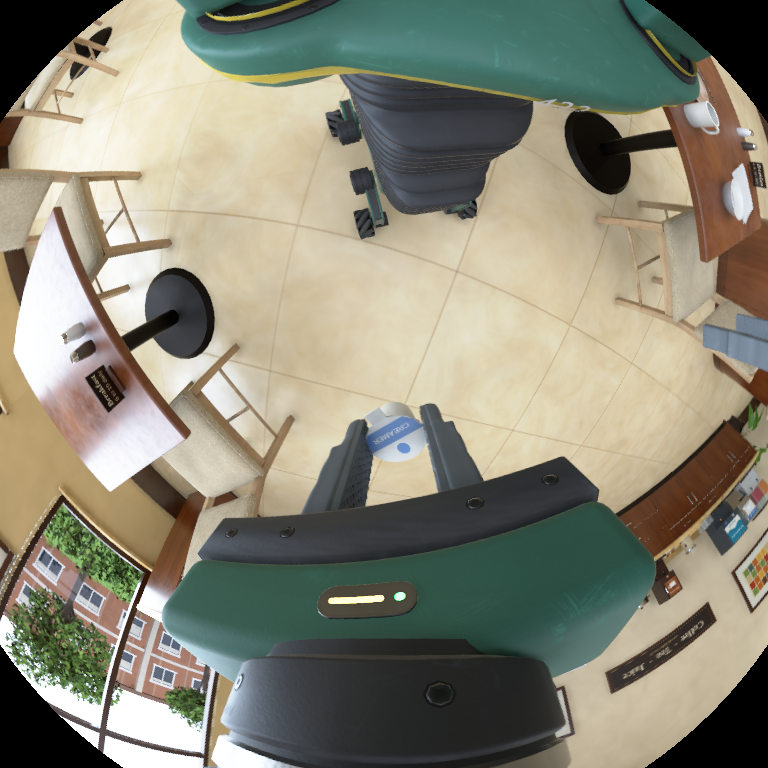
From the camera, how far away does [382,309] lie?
118.8 centimetres

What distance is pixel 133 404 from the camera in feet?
1.733

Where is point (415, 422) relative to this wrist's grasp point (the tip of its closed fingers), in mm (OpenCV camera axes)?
(10, -7, -22)

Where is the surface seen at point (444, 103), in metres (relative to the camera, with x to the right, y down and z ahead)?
(0.088, -0.406, 0.252)

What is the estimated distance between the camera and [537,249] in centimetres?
105.1

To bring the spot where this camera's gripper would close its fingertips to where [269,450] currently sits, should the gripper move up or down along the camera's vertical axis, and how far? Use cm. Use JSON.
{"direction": "down", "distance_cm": 27.1}

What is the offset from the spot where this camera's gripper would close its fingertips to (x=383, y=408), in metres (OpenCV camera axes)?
(-0.008, -0.014, -0.005)

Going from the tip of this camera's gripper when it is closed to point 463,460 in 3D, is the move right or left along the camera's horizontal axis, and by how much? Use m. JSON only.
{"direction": "right", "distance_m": 0.022}

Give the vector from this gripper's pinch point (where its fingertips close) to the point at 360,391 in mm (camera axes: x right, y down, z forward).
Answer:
(-125, 8, 1201)

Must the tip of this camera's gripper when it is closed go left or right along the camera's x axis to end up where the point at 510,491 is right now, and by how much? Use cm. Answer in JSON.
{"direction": "right", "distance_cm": 2.3}

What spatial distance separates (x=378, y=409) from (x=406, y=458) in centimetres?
4.3

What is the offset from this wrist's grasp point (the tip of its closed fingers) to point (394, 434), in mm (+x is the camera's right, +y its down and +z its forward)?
(-2, 1, -18)

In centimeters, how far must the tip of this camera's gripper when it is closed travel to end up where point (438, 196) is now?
58.6

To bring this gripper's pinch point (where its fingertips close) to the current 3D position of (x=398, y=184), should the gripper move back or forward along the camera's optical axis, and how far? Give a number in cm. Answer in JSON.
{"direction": "forward", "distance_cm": 32.0}

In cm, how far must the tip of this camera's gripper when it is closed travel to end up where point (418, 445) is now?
2.1

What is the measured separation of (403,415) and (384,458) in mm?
35

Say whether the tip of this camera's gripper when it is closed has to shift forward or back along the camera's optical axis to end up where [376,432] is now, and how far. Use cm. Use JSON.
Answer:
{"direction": "back", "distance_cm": 1.9}

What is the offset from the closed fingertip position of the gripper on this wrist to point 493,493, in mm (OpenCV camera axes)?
(19, -2, -120)

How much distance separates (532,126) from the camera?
748mm

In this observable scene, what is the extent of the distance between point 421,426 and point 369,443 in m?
0.033
